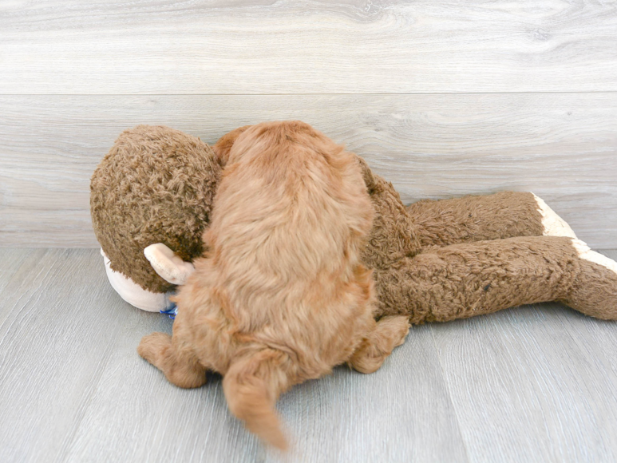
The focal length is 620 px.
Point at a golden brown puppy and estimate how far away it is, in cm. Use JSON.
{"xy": [278, 277], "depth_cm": 59.7}
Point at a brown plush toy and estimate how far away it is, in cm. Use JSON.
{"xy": [398, 245], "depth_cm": 75.1}
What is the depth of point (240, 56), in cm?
80.0
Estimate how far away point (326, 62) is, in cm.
80.2
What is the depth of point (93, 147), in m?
0.86
